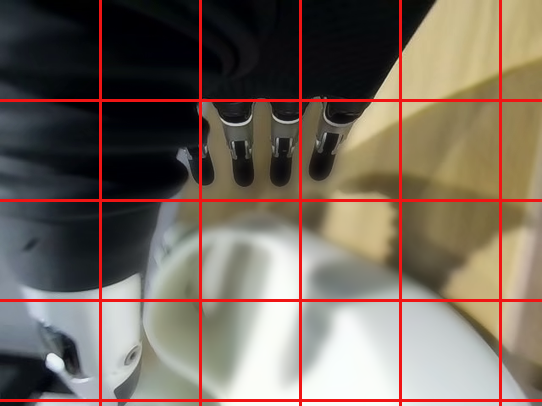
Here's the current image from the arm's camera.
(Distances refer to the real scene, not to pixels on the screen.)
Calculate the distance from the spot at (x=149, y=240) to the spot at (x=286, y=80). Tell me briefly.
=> Best guess: 57 millimeters.
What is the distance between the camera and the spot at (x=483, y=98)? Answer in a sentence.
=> I'd estimate 164 millimeters.
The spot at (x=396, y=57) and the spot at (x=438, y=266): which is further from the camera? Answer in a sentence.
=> The spot at (x=438, y=266) is further away.
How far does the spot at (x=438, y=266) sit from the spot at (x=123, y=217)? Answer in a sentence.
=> I get 186 millimeters.
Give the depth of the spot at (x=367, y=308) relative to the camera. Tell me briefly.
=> Around 128 millimeters.
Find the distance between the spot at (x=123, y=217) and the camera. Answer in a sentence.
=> It's 61 millimeters away.
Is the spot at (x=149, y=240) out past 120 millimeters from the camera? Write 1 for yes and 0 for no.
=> 0
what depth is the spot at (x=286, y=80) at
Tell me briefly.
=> About 73 millimeters from the camera.
